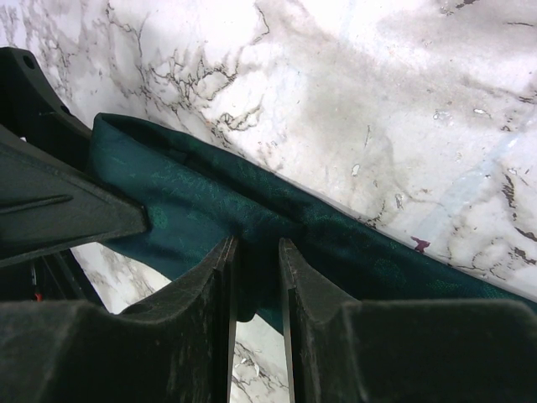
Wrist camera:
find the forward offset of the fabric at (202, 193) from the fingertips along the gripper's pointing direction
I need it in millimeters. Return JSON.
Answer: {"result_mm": 19}
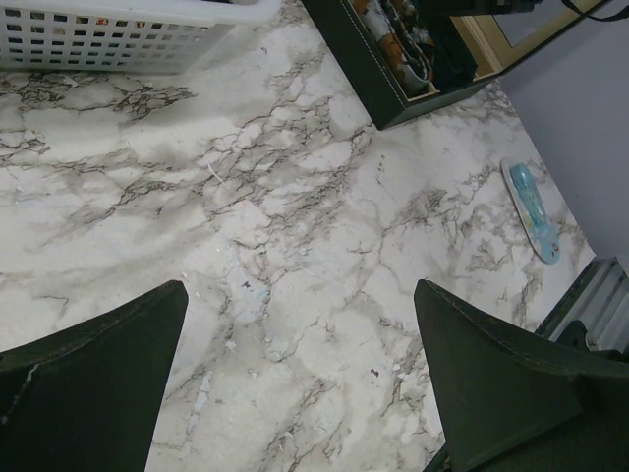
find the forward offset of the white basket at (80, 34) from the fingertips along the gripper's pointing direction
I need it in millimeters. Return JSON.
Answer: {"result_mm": 159}
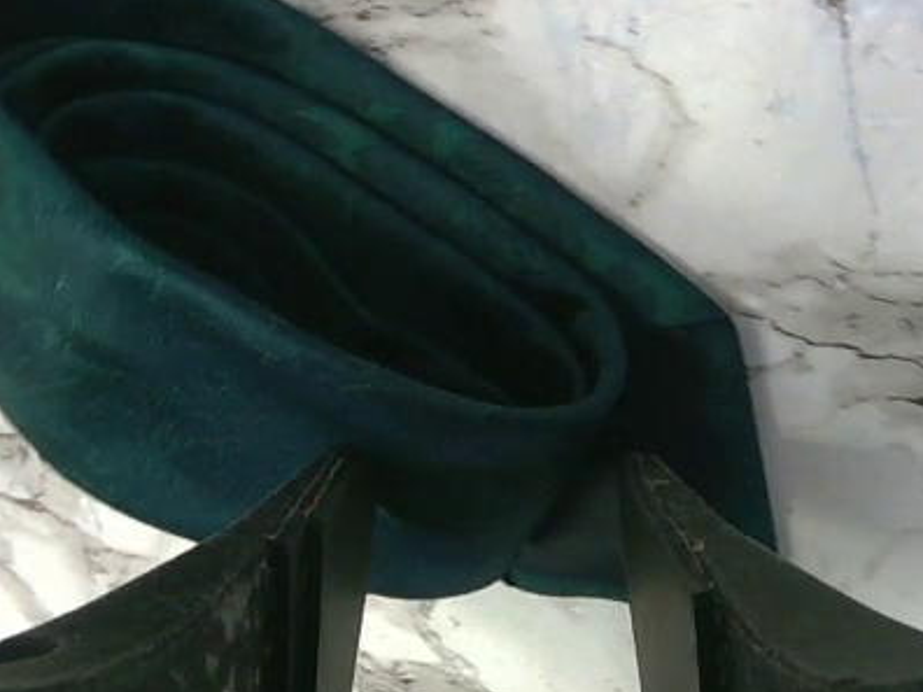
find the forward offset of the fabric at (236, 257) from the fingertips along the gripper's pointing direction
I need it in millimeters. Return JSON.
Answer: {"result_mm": 43}
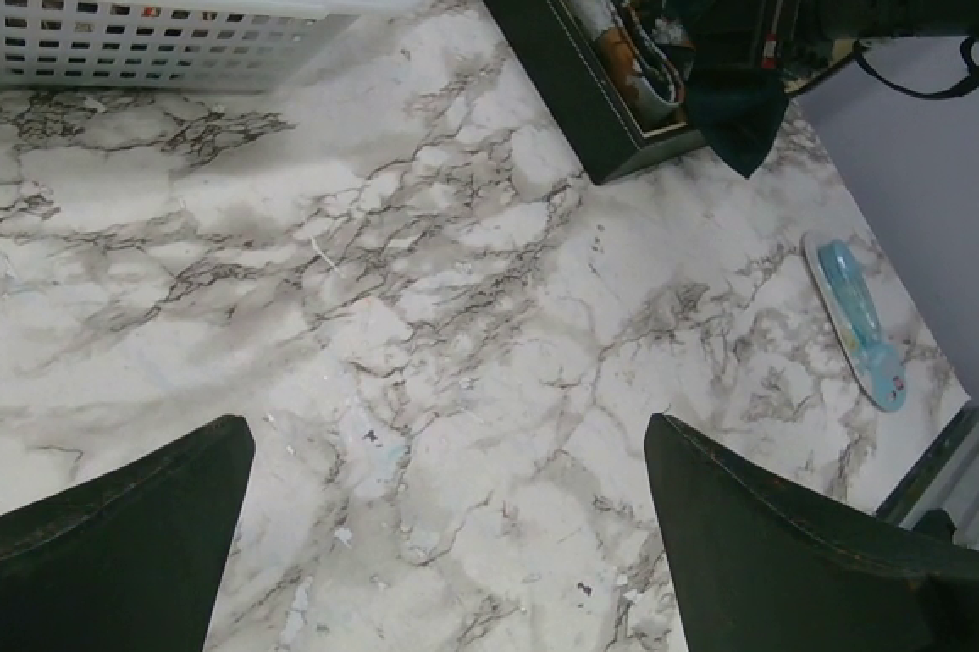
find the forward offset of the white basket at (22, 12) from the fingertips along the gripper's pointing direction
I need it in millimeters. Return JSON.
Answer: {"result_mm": 148}
